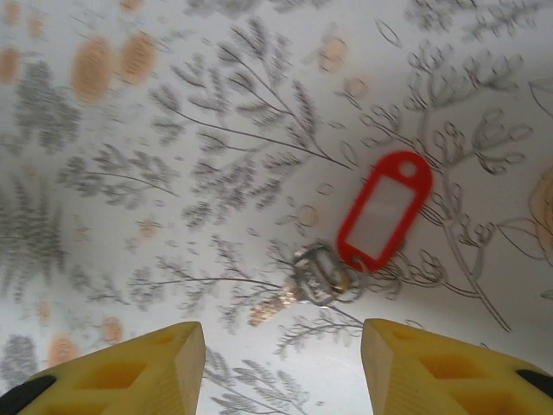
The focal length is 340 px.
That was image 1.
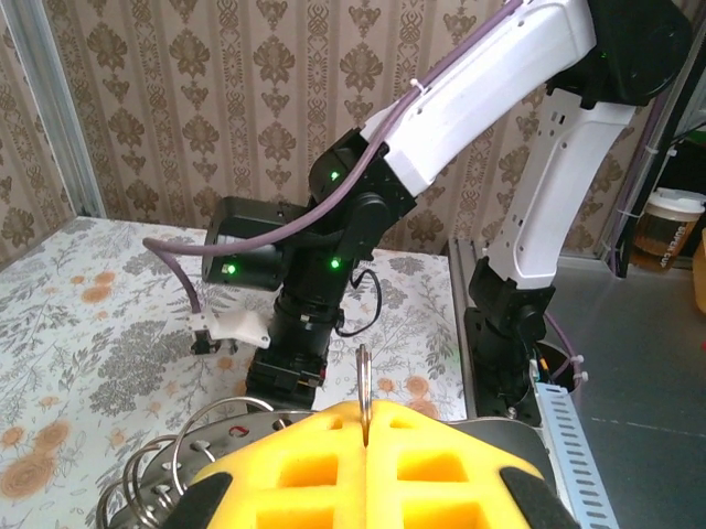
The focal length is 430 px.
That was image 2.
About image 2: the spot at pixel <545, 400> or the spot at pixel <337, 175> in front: the spot at pixel <337, 175>
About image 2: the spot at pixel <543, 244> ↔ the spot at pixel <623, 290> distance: 15.5 inches
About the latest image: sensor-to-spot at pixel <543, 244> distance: 17.1 inches
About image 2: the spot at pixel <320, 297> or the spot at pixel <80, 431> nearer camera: the spot at pixel <320, 297>
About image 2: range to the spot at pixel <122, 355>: 21.2 inches
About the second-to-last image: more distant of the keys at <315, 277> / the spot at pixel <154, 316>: the spot at pixel <154, 316>
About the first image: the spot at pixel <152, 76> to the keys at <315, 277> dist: 5.5 inches
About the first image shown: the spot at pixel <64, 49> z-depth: 8.9 inches
